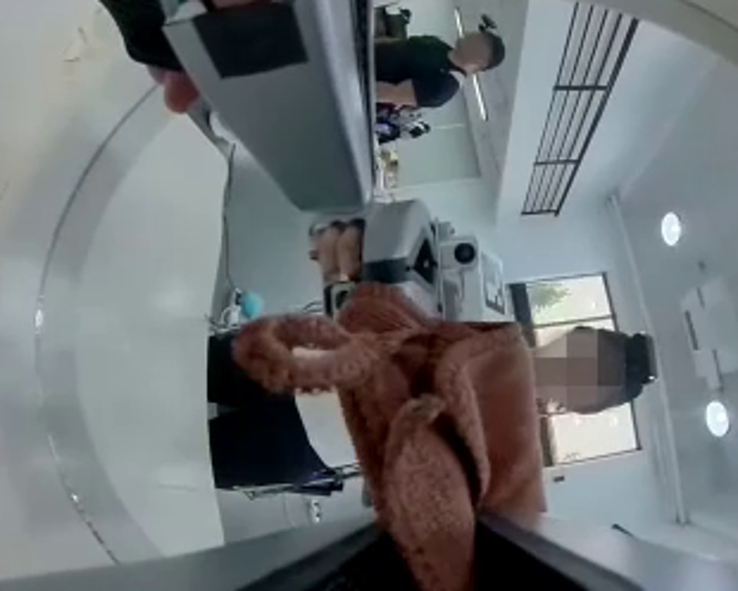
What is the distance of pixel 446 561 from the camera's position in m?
0.072

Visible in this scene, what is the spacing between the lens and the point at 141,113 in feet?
0.844

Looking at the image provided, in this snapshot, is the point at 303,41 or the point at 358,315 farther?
the point at 358,315

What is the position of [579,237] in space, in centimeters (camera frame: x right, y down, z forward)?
(367.5, -109.5, 561.3)

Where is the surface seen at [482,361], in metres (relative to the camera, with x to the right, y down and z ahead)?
(0.034, 0.020, 0.103)

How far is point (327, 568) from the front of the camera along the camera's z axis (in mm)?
63

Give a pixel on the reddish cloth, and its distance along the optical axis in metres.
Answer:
[432, 420], 0.088 metres

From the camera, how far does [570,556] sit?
0.052 m

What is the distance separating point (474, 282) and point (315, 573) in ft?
0.765

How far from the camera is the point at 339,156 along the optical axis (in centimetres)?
9.1

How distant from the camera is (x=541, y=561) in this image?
5.4 centimetres

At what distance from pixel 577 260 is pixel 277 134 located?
6641mm

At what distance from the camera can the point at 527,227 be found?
19.307 feet

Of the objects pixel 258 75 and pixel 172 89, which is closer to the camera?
pixel 258 75

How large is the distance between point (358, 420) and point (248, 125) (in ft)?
0.249

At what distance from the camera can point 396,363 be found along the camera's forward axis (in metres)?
0.099

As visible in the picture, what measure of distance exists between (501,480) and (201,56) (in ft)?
0.422

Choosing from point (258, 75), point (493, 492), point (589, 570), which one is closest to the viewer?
point (589, 570)
